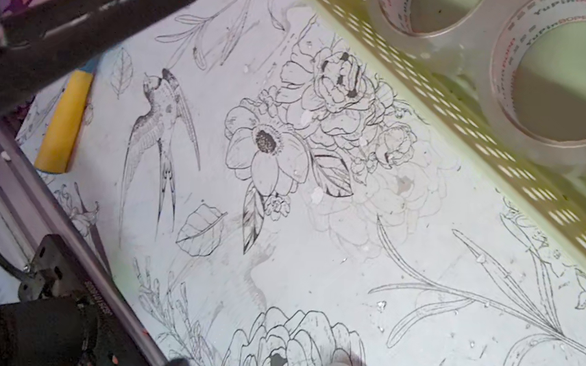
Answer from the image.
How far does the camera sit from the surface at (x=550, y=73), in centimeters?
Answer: 24.6 centimeters, roughly.
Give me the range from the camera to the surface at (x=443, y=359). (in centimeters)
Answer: The camera is 28.3 centimeters from the surface at (x=443, y=359).
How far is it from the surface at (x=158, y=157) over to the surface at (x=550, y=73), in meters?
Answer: They're about 0.351 meters apart.
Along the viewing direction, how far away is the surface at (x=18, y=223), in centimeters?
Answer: Roughly 59.7 centimeters.
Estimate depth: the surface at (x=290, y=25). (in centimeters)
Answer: The depth is 38.4 centimeters.
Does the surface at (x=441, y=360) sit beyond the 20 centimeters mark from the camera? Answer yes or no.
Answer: yes
